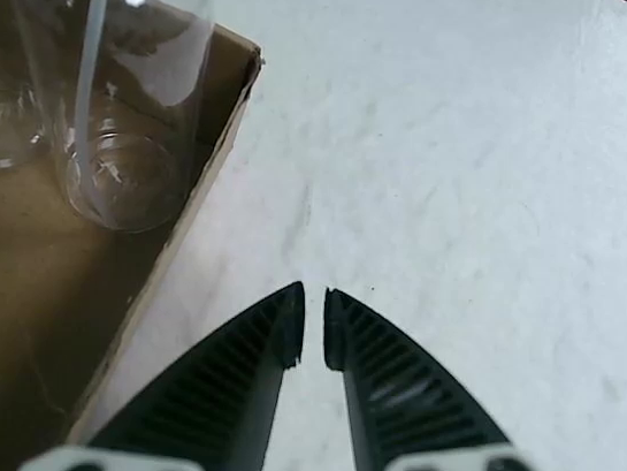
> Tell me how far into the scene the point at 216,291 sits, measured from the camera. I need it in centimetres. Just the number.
18.6
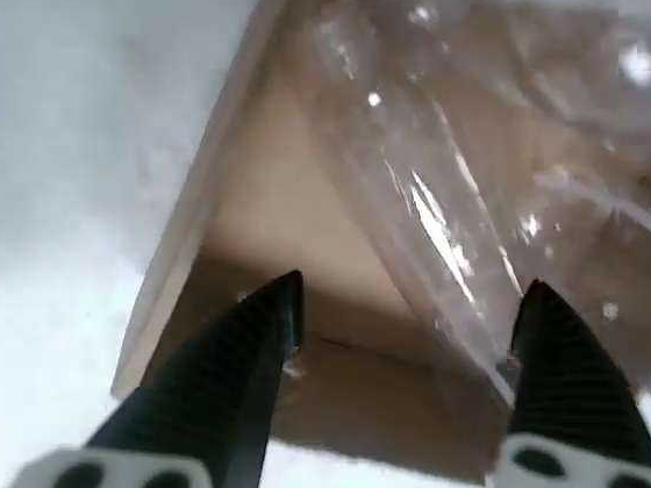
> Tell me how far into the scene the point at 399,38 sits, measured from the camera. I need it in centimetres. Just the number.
15.7
